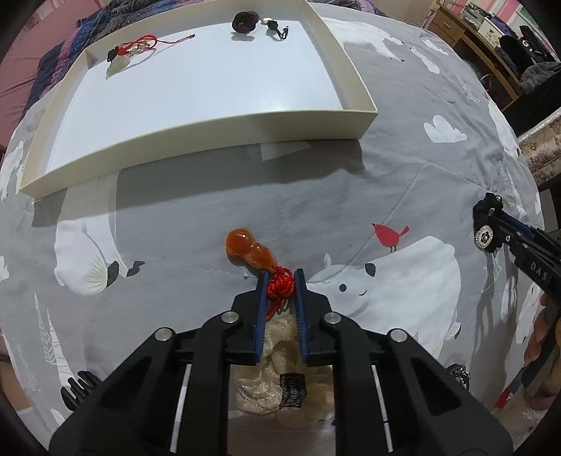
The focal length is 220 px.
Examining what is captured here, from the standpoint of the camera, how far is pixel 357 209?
14.1 centimetres

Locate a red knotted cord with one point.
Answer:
(280, 286)

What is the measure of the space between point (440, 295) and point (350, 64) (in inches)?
7.90

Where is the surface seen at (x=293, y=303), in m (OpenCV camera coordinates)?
(0.008, 0.047, 0.120)

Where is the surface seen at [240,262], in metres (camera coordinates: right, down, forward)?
(-0.024, 0.023, 0.128)

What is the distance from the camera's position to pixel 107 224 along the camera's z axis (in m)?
0.12

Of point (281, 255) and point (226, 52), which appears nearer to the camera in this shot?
point (281, 255)

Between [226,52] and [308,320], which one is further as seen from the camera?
[226,52]

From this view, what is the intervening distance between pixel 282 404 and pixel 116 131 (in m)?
0.24

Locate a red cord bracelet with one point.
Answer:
(127, 50)

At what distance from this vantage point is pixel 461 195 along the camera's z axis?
15.5 cm

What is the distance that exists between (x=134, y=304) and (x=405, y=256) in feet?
0.64

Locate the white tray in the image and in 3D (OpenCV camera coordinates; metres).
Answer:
(196, 133), at (-0.050, -0.055, 0.117)

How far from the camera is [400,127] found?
163 millimetres

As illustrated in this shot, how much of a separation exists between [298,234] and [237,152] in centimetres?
7.0

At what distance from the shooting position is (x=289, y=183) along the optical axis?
0.14 meters

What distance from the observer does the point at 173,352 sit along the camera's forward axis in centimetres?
6.1

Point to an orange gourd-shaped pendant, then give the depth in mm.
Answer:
(249,251), 124 mm

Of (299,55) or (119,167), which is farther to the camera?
(299,55)

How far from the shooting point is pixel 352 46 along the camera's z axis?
0.611ft

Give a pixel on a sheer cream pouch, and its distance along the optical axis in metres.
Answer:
(276, 378), 0.096 metres

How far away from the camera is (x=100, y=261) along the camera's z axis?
0.12m
